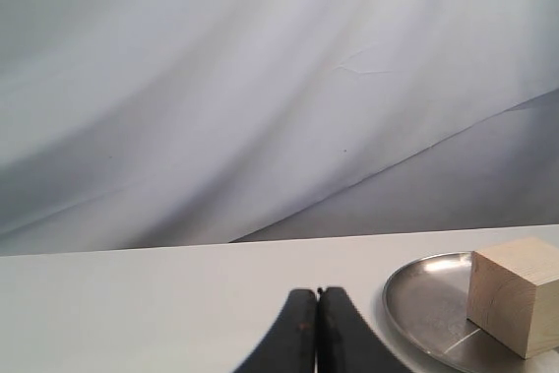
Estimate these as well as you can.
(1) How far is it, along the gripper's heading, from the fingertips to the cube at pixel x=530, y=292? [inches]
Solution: 7.7
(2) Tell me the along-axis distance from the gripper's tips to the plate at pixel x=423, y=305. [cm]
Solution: 26.8
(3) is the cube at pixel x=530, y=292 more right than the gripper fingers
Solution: Yes.
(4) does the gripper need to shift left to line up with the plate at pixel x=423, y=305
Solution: No.
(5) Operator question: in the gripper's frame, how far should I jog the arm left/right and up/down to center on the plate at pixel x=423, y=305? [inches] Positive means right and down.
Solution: (3.7, 6.0)
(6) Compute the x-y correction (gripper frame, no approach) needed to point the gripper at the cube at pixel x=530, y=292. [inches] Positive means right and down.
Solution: (5.8, 3.8)
